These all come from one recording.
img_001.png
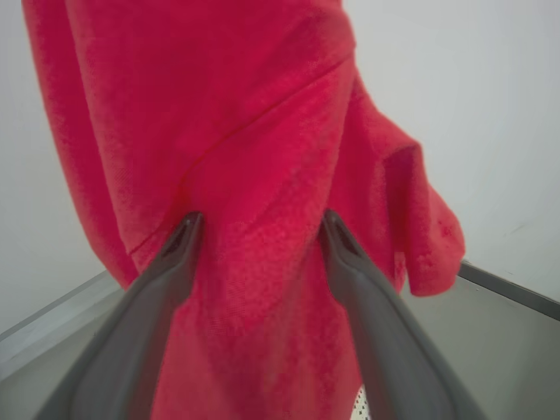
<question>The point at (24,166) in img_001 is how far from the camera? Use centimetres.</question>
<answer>34.8 centimetres</answer>
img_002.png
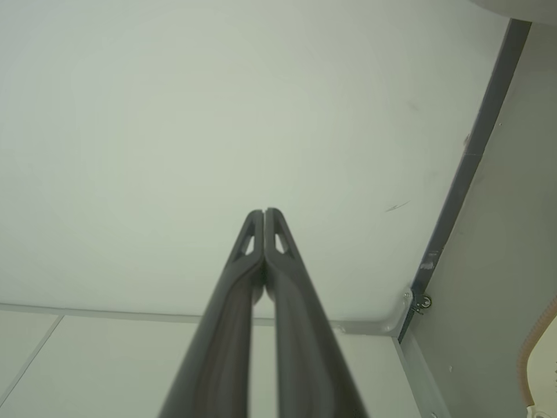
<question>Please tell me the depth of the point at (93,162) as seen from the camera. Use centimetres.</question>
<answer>73.6 centimetres</answer>
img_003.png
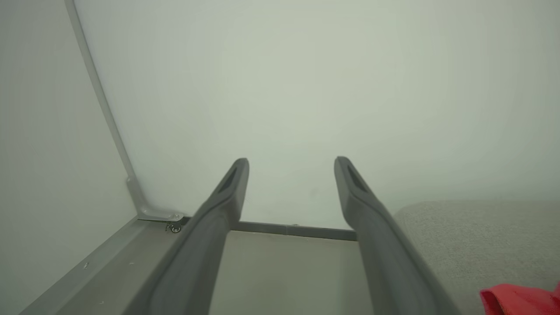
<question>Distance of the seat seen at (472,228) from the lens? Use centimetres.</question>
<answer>35.9 centimetres</answer>
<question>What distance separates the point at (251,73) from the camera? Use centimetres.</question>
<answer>66.0 centimetres</answer>
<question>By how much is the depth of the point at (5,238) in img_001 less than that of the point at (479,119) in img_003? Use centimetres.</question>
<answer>20.8 centimetres</answer>
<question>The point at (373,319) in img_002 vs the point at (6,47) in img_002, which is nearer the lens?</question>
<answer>The point at (6,47) in img_002</answer>
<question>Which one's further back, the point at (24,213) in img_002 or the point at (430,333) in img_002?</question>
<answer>The point at (430,333) in img_002</answer>
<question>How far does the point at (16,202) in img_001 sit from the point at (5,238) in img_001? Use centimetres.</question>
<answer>5.7 centimetres</answer>
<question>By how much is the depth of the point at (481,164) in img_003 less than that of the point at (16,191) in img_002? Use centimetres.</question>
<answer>12.7 centimetres</answer>
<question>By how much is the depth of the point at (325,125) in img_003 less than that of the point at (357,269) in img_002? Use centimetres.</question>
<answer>30.4 centimetres</answer>
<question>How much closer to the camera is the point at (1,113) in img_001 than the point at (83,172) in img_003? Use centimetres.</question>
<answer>45.1 centimetres</answer>
